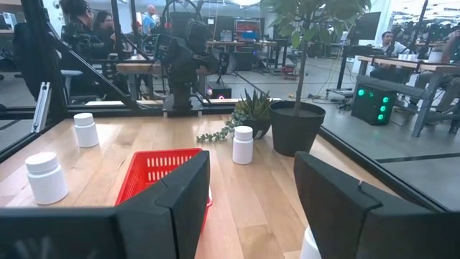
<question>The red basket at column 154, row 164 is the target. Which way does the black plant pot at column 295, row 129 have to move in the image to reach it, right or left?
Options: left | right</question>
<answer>left</answer>
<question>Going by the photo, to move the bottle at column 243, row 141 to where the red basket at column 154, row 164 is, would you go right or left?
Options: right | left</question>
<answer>left</answer>
